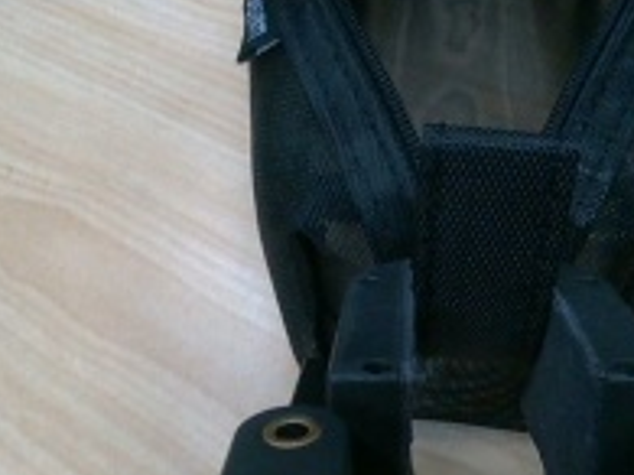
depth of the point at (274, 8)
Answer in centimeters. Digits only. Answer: 11.5
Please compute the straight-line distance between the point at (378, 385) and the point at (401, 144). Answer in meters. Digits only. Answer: 0.038
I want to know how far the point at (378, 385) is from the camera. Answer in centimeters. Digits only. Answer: 7.2
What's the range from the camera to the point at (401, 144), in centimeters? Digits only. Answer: 9.8
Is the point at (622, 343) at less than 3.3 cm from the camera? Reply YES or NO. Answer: NO
